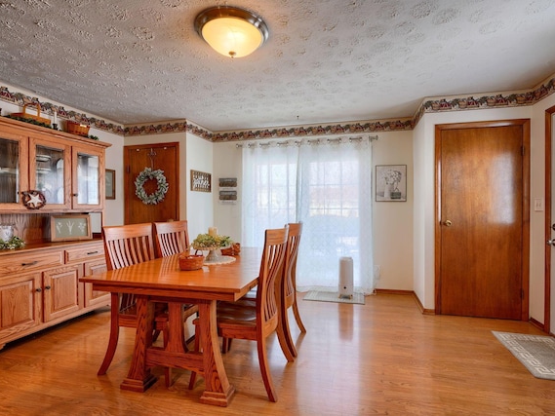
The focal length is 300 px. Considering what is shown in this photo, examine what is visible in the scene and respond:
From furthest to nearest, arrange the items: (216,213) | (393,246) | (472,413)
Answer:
(216,213) > (393,246) > (472,413)

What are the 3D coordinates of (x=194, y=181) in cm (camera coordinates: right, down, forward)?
(-114, -36, 413)

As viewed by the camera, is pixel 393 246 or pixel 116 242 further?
pixel 393 246

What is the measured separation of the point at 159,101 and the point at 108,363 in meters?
2.56

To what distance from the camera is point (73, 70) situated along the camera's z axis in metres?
2.56

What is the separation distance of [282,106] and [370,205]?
1.69 meters

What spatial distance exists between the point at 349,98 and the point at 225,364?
2.79m

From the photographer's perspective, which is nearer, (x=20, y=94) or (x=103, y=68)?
(x=103, y=68)

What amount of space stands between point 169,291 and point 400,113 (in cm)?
334

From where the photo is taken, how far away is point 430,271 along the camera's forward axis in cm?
312

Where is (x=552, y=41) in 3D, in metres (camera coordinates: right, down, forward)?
(1.93, -1.17, 1.98)

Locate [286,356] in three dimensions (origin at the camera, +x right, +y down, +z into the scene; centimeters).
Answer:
(7, 110, 218)

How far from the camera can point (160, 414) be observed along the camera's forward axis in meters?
1.69

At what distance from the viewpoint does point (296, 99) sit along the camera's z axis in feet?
10.5

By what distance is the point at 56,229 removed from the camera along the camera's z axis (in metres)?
3.06

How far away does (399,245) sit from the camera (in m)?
3.87

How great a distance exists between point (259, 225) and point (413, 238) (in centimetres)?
211

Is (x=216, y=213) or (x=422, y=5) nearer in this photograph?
(x=422, y=5)

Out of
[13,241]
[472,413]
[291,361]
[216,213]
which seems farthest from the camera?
[216,213]

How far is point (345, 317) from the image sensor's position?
3.07m

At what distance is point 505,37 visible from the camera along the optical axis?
1.94 metres

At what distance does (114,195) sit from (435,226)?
4039 mm

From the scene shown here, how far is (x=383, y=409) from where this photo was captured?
1.66 metres
